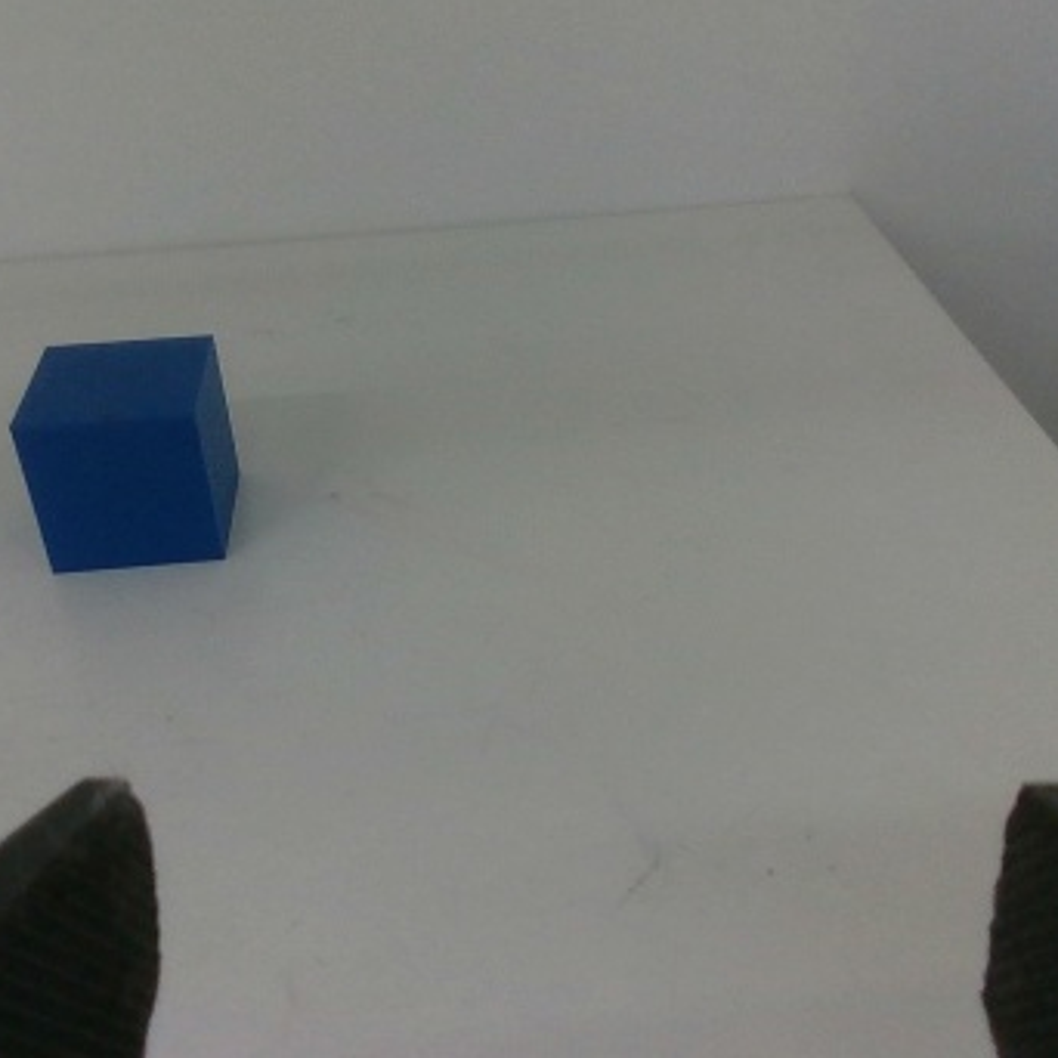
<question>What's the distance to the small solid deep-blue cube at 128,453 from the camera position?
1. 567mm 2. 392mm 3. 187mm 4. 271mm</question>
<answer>2</answer>
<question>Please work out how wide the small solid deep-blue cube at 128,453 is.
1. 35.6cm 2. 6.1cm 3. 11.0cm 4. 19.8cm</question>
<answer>2</answer>
